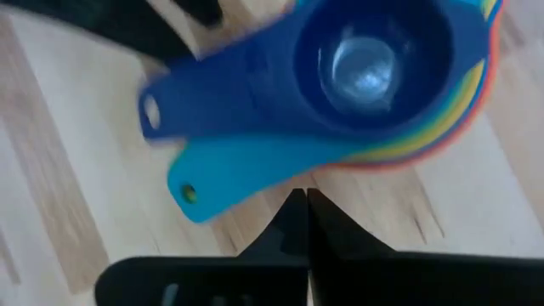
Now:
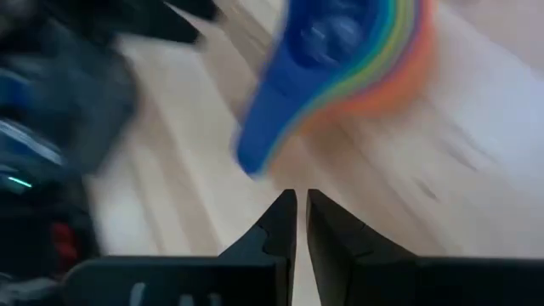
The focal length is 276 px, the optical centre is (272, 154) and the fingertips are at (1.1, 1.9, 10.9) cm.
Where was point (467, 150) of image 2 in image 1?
[424, 217]
